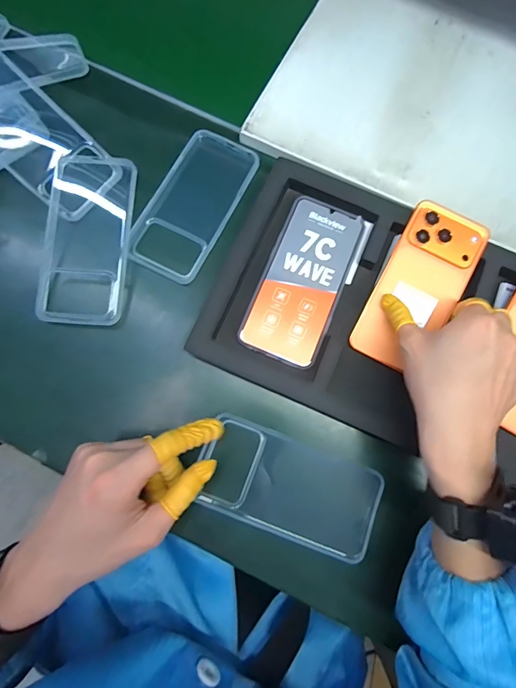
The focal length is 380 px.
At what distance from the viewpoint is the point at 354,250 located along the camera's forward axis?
366 millimetres

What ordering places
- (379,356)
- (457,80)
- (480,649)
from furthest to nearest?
1. (457,80)
2. (379,356)
3. (480,649)

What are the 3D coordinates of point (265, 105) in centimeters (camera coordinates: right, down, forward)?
(1.0, -27.0, 39.5)

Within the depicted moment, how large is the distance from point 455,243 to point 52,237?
0.40 meters

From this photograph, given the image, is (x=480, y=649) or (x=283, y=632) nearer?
(x=480, y=649)

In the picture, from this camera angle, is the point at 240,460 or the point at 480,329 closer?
the point at 480,329

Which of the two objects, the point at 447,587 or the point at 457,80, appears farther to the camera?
the point at 457,80

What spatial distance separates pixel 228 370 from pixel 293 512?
14.4 cm

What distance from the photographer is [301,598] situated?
15.45 inches

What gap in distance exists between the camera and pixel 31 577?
0.29 meters

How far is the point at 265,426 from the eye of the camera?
0.38m

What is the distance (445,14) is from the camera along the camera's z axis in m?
0.42

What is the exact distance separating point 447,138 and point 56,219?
0.43m

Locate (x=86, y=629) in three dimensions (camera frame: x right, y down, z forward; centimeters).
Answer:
(-15.6, 26.1, 39.8)

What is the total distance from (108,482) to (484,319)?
293 mm

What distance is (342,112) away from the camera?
1.274ft

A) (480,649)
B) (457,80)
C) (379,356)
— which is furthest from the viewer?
(457,80)

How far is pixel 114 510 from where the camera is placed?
0.916ft

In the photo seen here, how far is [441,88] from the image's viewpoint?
1.284 ft

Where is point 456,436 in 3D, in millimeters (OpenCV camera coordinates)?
(138, 62, 258)

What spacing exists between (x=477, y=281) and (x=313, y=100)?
26.5cm

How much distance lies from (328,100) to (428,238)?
198 mm

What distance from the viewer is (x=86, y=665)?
306mm
